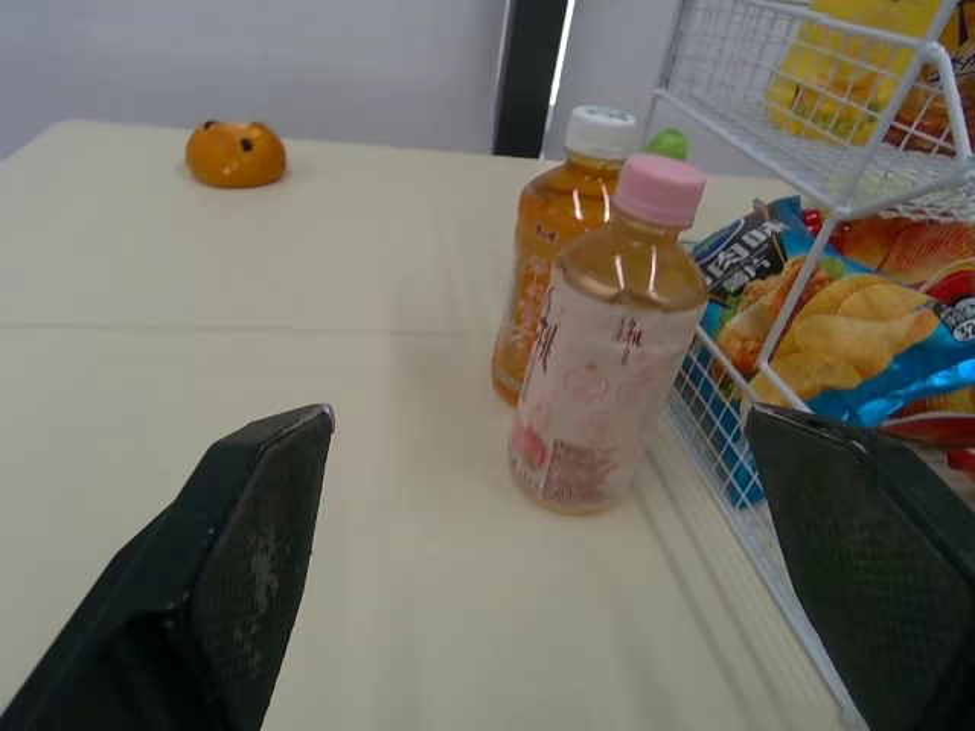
Prompt: With the origin at the orange toy and x increasing to the left in the image, is the yellow bottle at (x=567, y=201)'s x coordinate positive or negative?
Response: Negative.

Prompt: Moving a pointer leftward across the image, is the orange toy reached after the yellow bottle at (x=567, y=201)?
Response: Yes.

